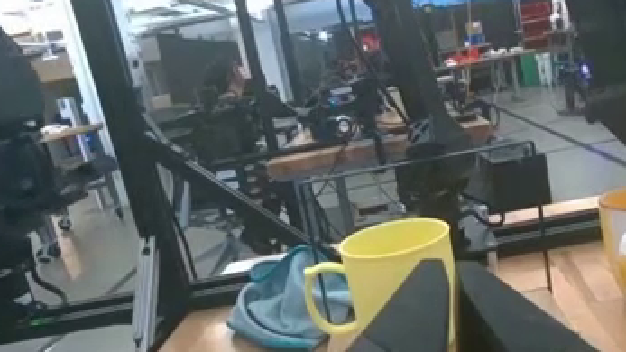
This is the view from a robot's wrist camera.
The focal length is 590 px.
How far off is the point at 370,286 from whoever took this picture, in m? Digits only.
0.433
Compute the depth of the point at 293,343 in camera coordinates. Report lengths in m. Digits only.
0.585
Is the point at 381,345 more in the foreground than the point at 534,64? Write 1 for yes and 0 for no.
1
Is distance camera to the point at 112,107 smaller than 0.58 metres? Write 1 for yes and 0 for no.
0
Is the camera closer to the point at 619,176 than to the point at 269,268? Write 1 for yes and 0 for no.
0
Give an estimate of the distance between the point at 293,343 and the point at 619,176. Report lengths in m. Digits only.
3.075
